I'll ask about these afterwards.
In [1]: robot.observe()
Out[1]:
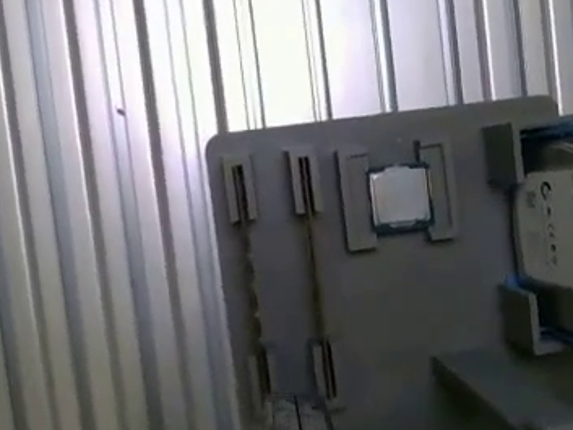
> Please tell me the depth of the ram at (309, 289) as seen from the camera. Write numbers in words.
three hundred seventy-one millimetres
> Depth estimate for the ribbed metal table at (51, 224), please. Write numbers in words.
three hundred sixty-three millimetres
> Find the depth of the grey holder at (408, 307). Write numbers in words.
three hundred seventy-eight millimetres
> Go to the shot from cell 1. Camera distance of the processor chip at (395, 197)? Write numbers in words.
three hundred sixty-three millimetres
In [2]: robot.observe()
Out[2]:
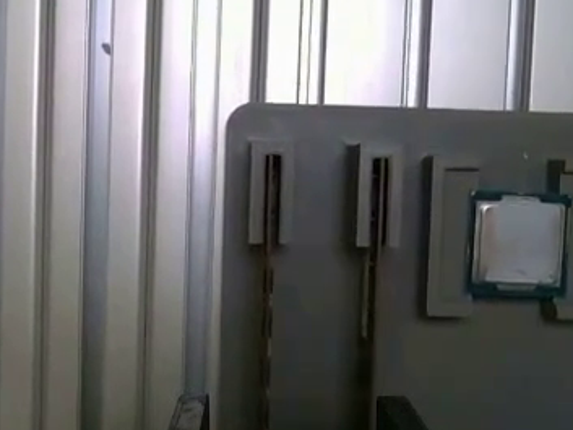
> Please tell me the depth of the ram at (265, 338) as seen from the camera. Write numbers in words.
two hundred thirty-four millimetres
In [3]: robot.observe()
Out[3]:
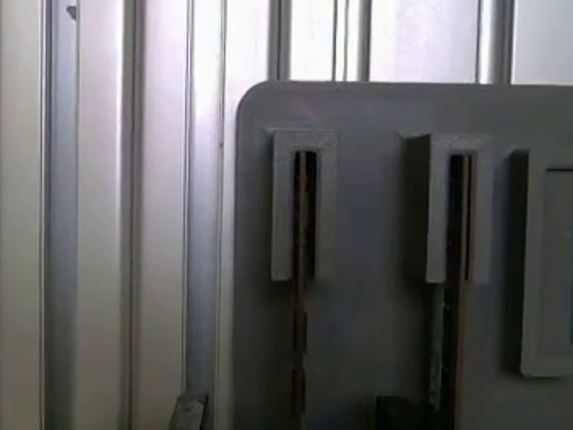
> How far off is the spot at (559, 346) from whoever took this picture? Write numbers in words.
one hundred sixty-seven millimetres
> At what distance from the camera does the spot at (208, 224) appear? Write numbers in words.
one hundred seventy-five millimetres
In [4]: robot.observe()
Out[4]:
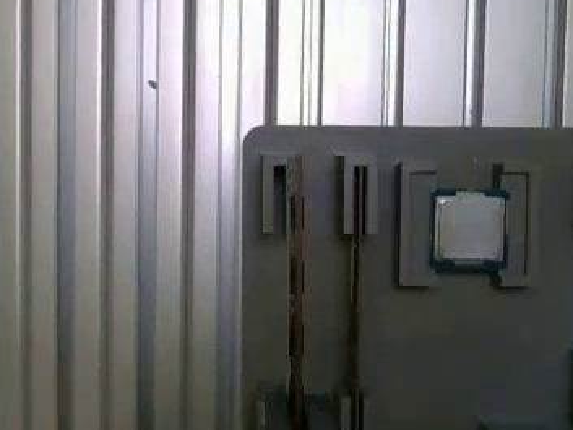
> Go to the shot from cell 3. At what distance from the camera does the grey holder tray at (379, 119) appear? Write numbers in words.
one hundred sixty-eight millimetres
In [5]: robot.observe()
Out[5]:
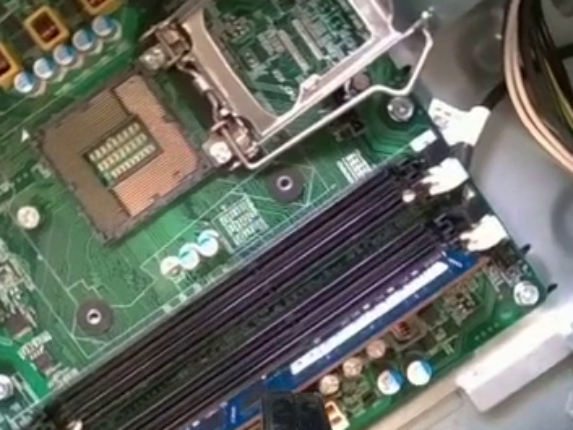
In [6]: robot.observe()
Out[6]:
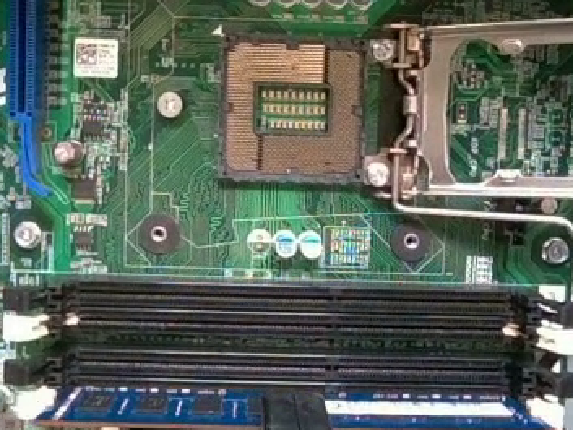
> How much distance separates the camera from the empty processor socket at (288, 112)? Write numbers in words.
one hundred eighty-seven millimetres
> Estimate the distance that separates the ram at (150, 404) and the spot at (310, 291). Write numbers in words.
fifty-five millimetres
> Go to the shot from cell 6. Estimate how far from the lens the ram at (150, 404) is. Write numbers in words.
one hundred seventy-four millimetres
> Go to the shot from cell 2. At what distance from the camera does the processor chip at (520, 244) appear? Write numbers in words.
two hundred thirty millimetres
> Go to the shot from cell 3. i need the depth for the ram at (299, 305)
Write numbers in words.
one hundred sixty-six millimetres
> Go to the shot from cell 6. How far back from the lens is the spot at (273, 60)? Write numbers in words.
one hundred eighty-six millimetres
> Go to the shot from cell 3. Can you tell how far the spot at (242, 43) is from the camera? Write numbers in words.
one hundred seventy-three millimetres
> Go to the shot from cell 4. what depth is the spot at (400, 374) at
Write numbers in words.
three hundred fourteen millimetres
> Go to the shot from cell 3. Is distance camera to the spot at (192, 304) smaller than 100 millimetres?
no
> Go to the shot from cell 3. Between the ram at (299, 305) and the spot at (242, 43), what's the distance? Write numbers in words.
seventy-two millimetres
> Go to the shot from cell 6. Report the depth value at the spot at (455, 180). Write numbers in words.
one hundred eighty-three millimetres
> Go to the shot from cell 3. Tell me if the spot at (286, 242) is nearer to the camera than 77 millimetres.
no
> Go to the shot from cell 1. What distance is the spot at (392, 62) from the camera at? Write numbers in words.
three hundred seventy-seven millimetres
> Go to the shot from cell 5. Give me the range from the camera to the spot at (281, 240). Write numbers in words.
one hundred ninety-nine millimetres
